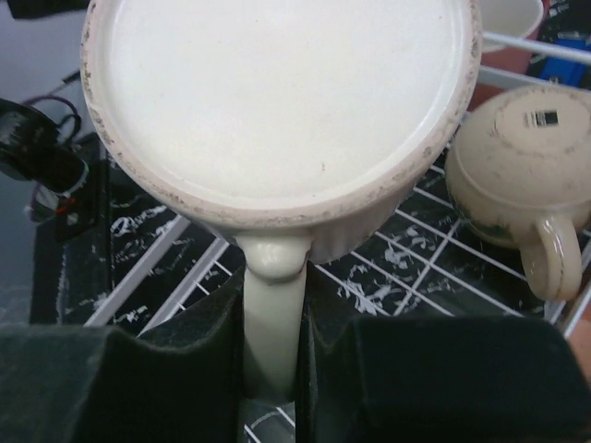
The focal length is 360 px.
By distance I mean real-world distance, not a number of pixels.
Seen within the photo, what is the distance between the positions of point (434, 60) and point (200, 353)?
91 millimetres

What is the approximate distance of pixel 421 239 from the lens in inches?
13.28

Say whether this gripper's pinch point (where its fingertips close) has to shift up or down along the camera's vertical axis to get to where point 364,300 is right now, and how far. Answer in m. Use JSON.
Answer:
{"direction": "down", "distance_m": 0.052}

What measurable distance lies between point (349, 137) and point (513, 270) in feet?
0.875

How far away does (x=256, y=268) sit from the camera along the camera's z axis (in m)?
0.094

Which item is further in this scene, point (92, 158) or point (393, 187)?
point (92, 158)

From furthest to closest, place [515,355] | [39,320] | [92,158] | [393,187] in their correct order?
[92,158], [39,320], [393,187], [515,355]

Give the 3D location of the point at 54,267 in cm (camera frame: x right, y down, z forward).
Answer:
(-33.3, 5.8, 49.4)

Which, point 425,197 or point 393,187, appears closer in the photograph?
point 393,187

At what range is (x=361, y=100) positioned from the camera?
96mm

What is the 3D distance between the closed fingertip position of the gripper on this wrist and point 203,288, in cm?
26.9

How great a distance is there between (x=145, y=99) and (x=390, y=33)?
7.0 cm

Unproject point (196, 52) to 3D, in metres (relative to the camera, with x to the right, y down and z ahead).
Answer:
(-0.028, -0.049, 0.103)

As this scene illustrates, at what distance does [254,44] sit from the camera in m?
0.103

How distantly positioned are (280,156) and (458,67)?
0.052 metres

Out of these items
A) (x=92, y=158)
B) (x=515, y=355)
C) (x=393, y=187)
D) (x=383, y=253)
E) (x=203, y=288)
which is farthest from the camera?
(x=92, y=158)

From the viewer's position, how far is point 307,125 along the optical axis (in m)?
0.097

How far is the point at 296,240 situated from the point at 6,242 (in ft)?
2.133

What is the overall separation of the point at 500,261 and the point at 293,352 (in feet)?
0.882

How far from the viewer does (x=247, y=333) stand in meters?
0.099

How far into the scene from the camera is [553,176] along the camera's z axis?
196 mm

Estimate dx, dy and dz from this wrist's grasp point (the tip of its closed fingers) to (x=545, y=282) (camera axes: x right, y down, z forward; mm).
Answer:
(156, 18, 64)

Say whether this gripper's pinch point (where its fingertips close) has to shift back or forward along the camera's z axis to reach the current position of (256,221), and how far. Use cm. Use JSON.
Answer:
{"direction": "back", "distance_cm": 6.0}

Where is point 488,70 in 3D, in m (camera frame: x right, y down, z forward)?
(0.144, -0.116, 0.270)

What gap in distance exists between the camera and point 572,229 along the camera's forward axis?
201mm

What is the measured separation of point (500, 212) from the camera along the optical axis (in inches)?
8.74

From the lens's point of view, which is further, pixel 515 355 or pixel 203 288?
pixel 203 288
